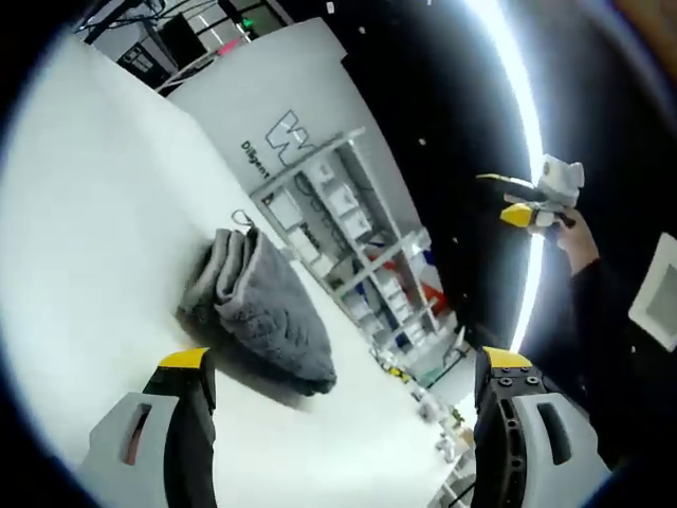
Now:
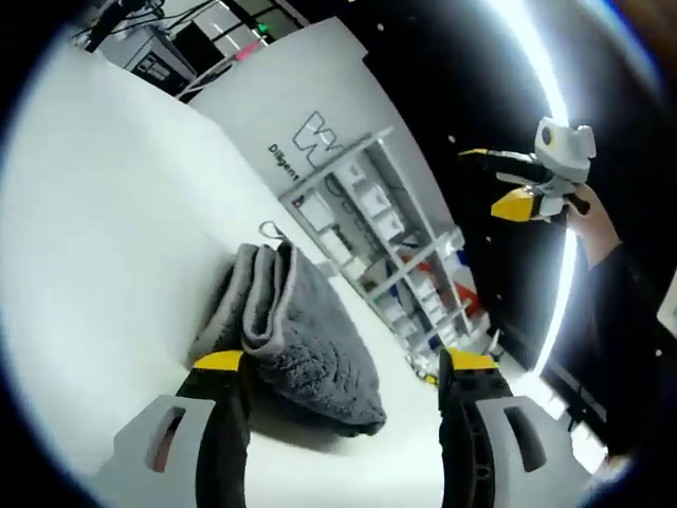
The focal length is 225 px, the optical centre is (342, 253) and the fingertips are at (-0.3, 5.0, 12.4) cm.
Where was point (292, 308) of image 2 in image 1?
[254, 278]
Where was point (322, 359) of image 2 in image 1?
[273, 315]
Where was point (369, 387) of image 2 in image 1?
[320, 349]
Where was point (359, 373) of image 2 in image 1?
[308, 333]
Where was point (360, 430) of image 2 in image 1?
[313, 387]
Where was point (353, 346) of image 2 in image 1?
[307, 314]
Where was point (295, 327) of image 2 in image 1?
[255, 291]
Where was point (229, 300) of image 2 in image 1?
[207, 272]
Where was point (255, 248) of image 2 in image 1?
[229, 232]
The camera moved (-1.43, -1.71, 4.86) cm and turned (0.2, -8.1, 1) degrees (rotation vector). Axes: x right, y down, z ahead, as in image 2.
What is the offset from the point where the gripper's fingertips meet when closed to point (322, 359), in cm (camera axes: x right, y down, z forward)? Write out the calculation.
Same point in image 1: (273, 315)
Lens distortion: too large to triangulate
Depth: about 13.3 cm
Right of the camera: about -1.3 cm
Down from the camera: about 6.8 cm
Offset = (right, down, depth) - fingertips = (-1.3, 6.8, 13.3) - (-0.3, 5.0, 12.4) = (-1.0, 1.8, 0.9) cm
Would the fingertips close on that exact spot? maybe
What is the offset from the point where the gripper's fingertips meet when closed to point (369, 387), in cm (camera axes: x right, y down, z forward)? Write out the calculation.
Same point in image 1: (320, 349)
Lens distortion: too large to triangulate
Depth: about 16.6 cm
Right of the camera: about 2.3 cm
Down from the camera: about 11.5 cm
Offset = (right, down, depth) - fingertips = (2.3, 11.5, 16.6) - (-0.3, 5.0, 12.4) = (2.6, 6.5, 4.2) cm
Would the fingertips close on that exact spot? no
